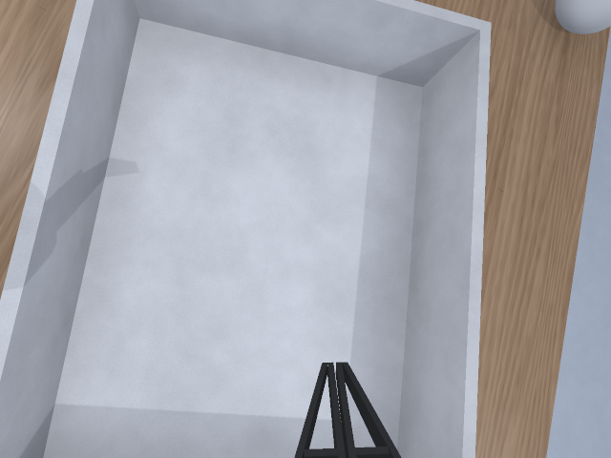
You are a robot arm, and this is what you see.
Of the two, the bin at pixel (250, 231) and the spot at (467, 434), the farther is the bin at pixel (250, 231).
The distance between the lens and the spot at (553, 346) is 304 millimeters.
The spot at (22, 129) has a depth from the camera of 245 millimeters.
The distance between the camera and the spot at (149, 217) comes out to 251 millimeters.
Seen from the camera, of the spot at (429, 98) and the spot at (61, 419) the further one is the spot at (429, 98).
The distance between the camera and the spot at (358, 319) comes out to 270 millimeters.
